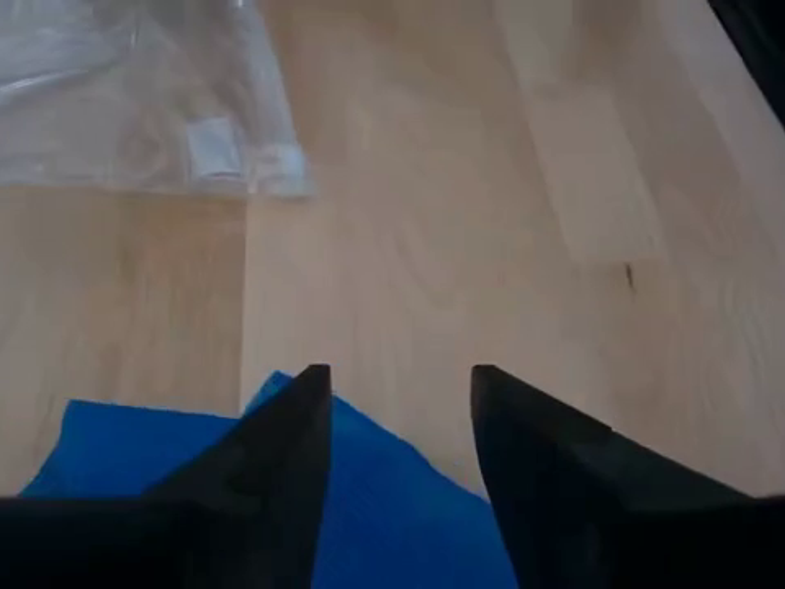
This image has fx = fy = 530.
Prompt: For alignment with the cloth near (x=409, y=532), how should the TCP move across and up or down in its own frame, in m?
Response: right by 0.007 m, down by 0.066 m

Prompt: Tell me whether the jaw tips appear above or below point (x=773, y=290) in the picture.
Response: below

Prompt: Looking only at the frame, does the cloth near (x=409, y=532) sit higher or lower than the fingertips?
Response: lower

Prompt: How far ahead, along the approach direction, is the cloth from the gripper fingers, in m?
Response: 0.029 m

